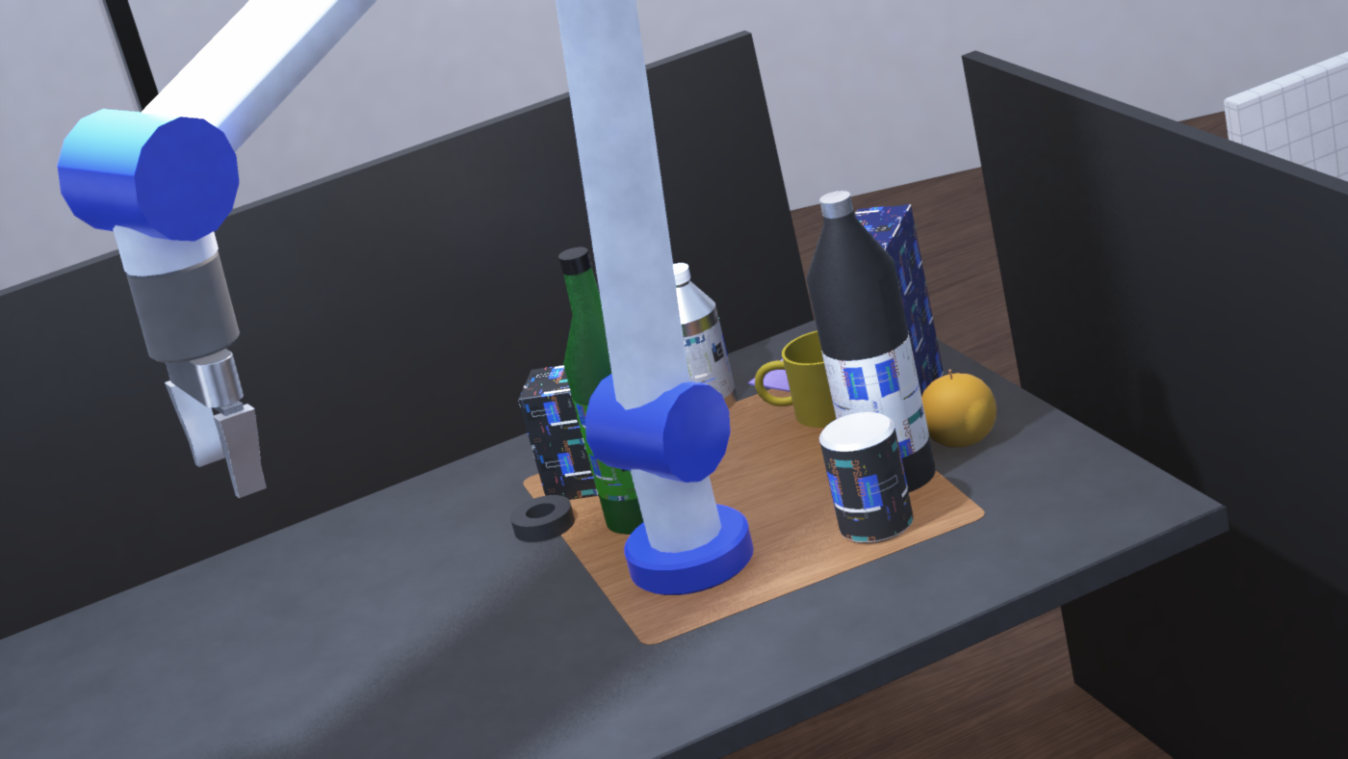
From the viewpoint of this photo, the can at pixel (867, 478) is 224 cm away.
From the viewpoint of this photo, the bottle at pixel (867, 333) is 228 cm away.
The range from the camera to point (1228, 483) is 256 cm.
The camera sees the box at pixel (556, 434) at a depth of 247 cm.
